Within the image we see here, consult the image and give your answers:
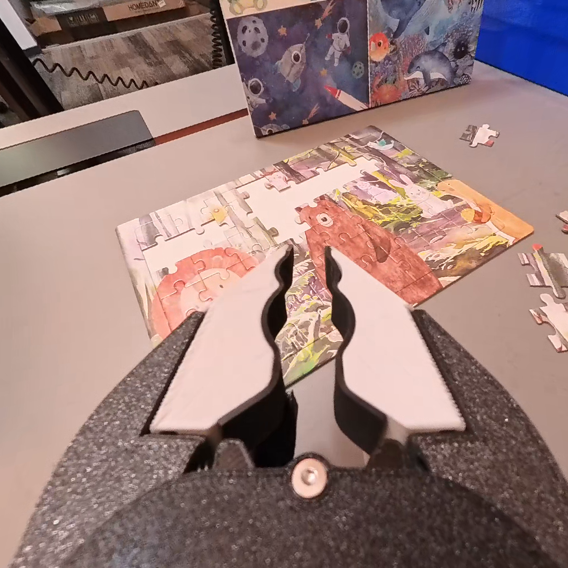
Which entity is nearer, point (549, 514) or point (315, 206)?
point (549, 514)

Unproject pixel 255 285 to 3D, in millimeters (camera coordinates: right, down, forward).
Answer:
(-9, 1, 107)

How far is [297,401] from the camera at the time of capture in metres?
0.187

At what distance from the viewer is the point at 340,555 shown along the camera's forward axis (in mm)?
43

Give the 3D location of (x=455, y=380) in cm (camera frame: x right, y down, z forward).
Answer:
(4.1, 2.3, 7.0)

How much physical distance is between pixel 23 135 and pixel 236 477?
56.3 cm

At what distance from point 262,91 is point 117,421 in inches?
14.26

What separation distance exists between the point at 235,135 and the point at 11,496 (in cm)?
36.5

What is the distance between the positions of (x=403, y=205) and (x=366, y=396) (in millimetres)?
241

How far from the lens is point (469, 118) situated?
33.8 centimetres

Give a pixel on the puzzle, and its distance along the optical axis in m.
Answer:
(364, 230), 0.259 m

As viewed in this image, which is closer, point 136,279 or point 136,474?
point 136,474

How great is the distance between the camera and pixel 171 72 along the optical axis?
2.314 metres

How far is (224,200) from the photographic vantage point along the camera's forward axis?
308 millimetres

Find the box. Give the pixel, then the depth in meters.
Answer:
[348,16], 0.314 meters

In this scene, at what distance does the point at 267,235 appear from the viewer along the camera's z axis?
272mm

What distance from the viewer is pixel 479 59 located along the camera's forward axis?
422 mm

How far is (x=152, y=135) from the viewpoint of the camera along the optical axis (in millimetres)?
403

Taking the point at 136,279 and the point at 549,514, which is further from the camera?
the point at 136,279
